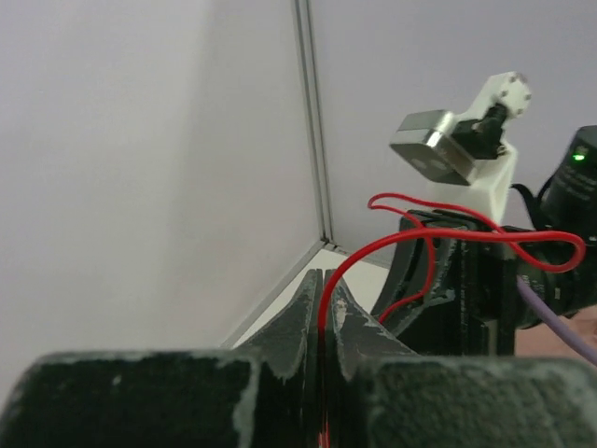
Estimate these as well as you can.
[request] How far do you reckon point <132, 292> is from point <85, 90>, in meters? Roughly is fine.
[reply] 0.29
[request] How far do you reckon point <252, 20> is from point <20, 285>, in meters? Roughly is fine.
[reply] 0.53
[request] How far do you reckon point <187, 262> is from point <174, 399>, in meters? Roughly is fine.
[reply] 0.70
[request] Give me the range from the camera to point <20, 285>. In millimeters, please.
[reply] 499
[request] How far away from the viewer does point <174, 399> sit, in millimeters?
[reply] 32
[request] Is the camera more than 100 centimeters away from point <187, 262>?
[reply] no
